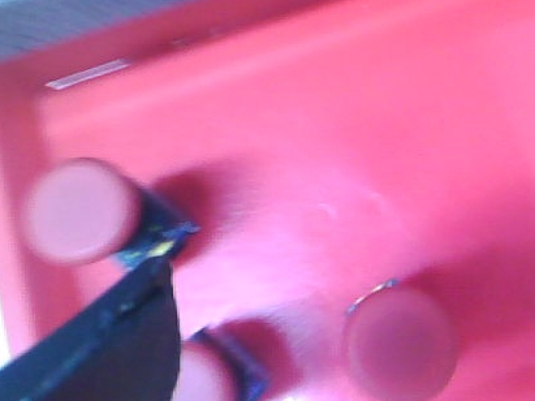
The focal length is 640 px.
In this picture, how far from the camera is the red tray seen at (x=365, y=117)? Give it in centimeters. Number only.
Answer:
31.5
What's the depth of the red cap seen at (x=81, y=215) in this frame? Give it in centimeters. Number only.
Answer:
23.0
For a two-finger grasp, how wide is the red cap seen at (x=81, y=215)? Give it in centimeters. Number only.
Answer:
4.0
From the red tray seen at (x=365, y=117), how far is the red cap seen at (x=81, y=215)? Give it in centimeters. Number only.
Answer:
13.8
